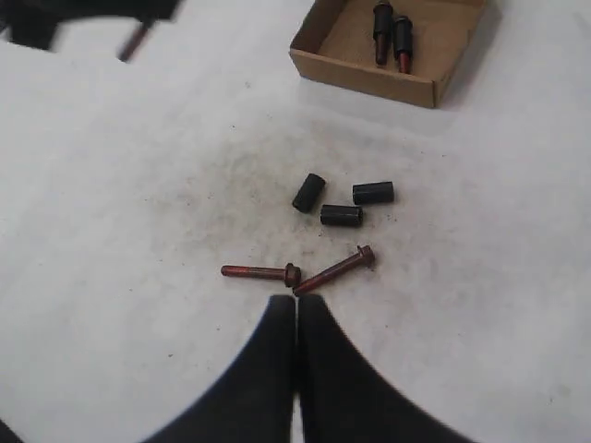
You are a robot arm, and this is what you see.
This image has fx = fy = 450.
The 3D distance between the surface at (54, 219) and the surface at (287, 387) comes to 498 mm.
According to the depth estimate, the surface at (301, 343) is 95 mm from the camera.
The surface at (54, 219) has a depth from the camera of 497 mm.
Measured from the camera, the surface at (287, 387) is 76 mm away.
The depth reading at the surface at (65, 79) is 597 mm.
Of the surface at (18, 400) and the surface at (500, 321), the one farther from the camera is the surface at (18, 400).
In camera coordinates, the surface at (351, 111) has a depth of 442 mm.
